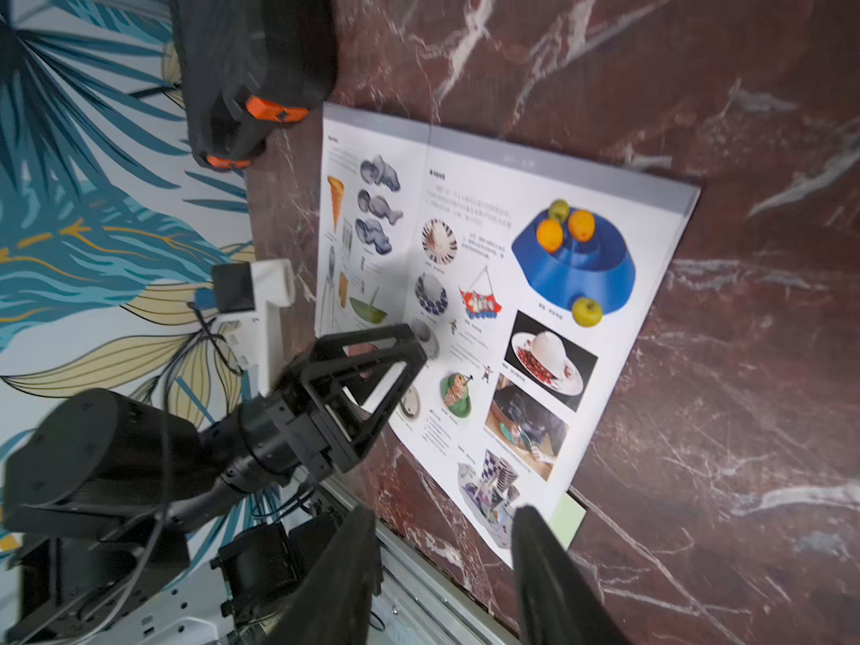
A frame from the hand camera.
> In the camera's view, shifting the gripper which way, right or left, would widen the sideways gap to the pale green sticky note?
left
> Gust hitting the pale green sticky note on its centre-facing side: would it move right or left in the photo?
right
> Looking from the bottom of the picture upward, is the pale green sticky note seen later than the book?
no
> If I draw an arrow from the gripper to the book, does it point left or right?
right
